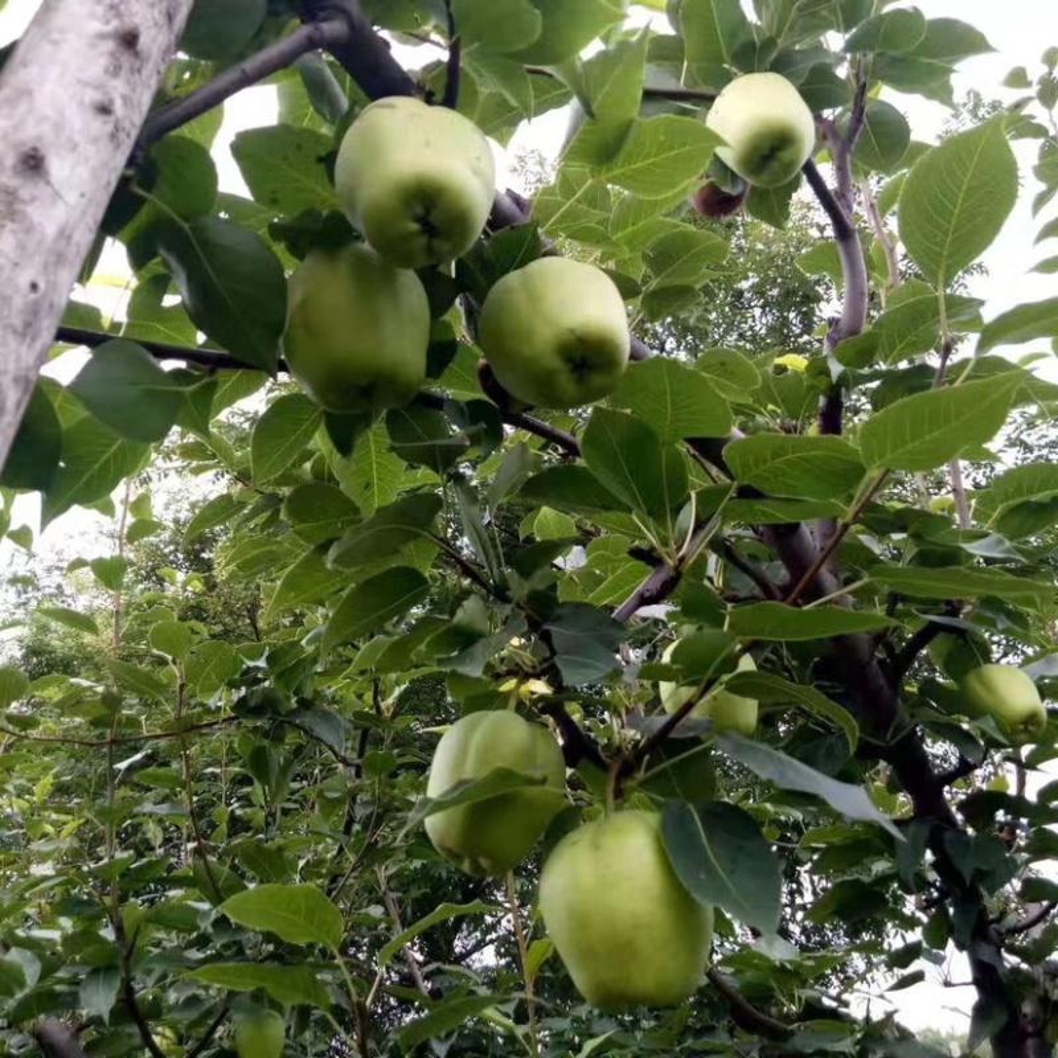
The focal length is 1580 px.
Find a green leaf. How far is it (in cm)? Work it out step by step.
Pixel: (804, 780)
Endpoints: (717, 738), (902, 837)
Size in pixels = √((902 − 717)² + (837 − 738)²) = 210 px
Physical size ≈ 9.5 cm
Depth = focal length × physical size / size in pixels = 1580 × 9.5 / 210 = 71.5 cm
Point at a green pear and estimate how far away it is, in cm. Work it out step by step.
Pixel: (623, 914)
Endpoints: (586, 824), (663, 1004)
Size in pixels = √((663 − 586)² + (1004 − 824)²) = 196 px
Physical size ≈ 9.2 cm
Depth = focal length × physical size / size in pixels = 1580 × 9.2 / 196 = 74.2 cm
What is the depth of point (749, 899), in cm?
71.6
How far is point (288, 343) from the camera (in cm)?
75.8
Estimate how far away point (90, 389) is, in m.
0.732
